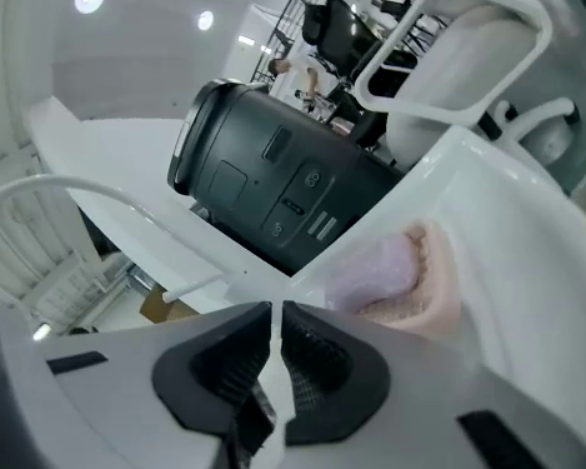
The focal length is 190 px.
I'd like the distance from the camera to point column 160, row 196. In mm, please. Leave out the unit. 658
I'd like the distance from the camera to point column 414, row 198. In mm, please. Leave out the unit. 159
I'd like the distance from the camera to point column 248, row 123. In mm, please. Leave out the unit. 551
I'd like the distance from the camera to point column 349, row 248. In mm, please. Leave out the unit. 222
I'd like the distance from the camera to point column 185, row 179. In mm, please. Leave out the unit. 670
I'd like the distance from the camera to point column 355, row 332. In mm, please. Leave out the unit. 77
